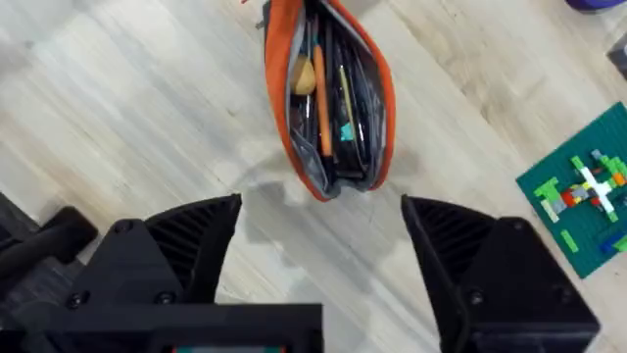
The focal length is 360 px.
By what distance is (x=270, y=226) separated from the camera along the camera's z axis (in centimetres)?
42.2

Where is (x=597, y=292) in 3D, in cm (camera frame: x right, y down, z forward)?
(36.3, 15.8, 46.5)

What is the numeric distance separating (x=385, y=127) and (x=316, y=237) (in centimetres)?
16.6

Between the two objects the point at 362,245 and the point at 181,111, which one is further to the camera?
the point at 362,245

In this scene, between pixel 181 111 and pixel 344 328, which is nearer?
pixel 181 111

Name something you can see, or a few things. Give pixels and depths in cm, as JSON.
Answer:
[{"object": "green brick plate", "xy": [583, 196], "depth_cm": 42.9}]

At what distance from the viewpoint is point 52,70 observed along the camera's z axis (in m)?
0.38

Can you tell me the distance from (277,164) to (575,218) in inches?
14.75

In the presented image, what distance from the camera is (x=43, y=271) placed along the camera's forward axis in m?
1.27

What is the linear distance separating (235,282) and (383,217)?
0.633 ft

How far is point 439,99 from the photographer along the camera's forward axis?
16.58 inches

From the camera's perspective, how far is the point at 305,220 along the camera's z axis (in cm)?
42.4

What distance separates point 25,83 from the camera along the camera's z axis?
0.38 m

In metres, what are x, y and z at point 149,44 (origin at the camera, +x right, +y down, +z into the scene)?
(-0.183, -0.138, 0.389)

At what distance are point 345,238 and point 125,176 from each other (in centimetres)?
26.1

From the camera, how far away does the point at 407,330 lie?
44.9cm

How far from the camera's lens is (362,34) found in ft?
0.99
